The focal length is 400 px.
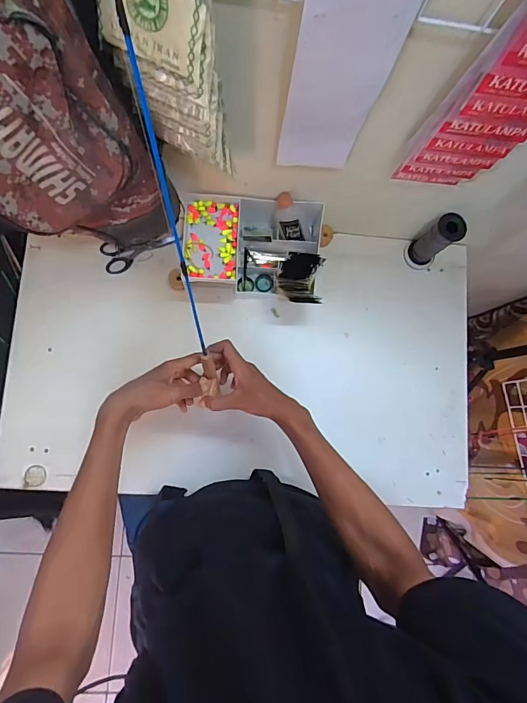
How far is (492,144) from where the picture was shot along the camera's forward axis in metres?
0.47

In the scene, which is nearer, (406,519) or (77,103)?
(77,103)

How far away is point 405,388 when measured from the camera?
29.53 inches

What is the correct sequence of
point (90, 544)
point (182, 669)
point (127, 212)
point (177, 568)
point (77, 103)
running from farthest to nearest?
point (127, 212) > point (177, 568) > point (90, 544) > point (77, 103) > point (182, 669)

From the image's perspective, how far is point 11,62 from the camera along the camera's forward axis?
0.28 metres

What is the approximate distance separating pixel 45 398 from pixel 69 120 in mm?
484

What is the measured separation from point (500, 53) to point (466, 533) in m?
1.32

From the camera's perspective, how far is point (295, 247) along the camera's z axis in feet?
2.31

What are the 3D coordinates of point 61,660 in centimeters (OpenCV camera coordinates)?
(-16.2, 24.8, 32.4)

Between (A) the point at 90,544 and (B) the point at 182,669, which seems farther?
(A) the point at 90,544

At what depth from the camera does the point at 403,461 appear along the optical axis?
73.4cm

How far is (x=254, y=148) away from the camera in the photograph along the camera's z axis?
55.1cm

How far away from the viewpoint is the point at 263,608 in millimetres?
333

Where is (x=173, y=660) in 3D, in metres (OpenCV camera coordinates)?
(-0.068, 0.233, 0.306)

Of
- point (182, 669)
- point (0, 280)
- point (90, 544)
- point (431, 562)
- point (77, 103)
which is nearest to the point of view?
point (182, 669)

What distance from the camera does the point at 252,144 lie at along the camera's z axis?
54.6cm

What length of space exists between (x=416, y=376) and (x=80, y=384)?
1.984ft

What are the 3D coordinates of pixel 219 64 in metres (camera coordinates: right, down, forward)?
(-0.047, -0.309, 0.435)

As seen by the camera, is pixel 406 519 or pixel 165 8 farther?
pixel 406 519

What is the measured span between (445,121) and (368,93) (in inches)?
3.63

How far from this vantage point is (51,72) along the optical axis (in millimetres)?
305

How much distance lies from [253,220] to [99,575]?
2.013 feet

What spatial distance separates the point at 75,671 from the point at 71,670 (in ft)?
0.04
